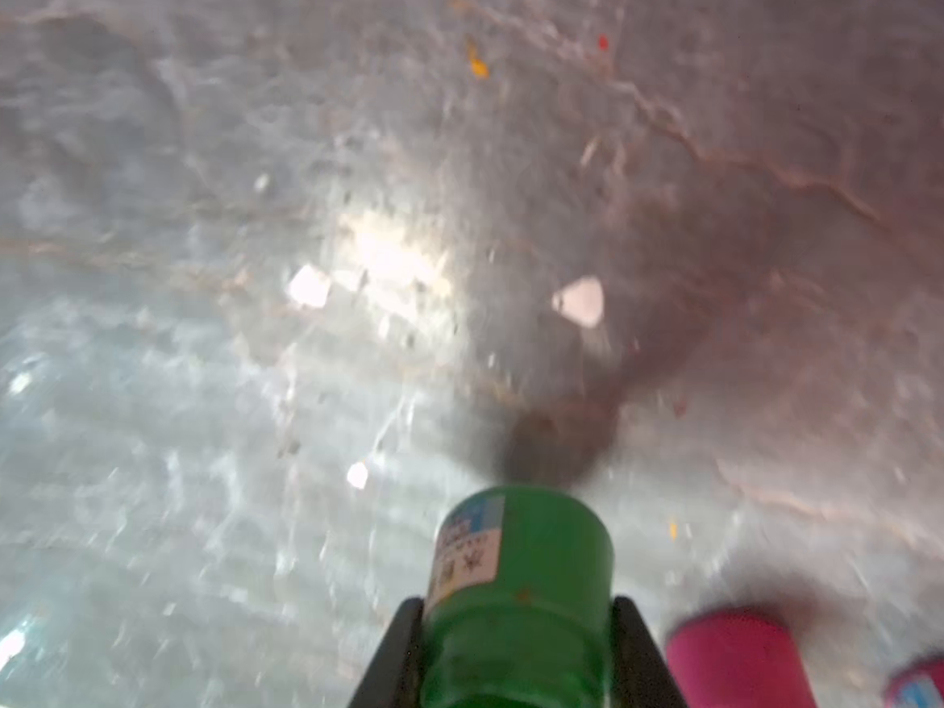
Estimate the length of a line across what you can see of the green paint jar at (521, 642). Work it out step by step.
Physical size ≈ 2.7 cm
Edges: (424, 637), (609, 648)
Apparent size = √((609 - 424)² + (648 - 637)²) = 185 px
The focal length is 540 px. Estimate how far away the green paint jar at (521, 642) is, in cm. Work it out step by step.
Distance = focal length · physical size / apparent size = 540 · 2.7 / 185 = 7.9 cm
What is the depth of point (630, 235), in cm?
8.8
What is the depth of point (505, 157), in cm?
8.4
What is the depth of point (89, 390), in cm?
11.5
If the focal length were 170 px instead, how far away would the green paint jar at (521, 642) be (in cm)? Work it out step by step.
Distance = focal length · physical size / apparent size = 170 · 2.7 / 185 = 2.5 cm
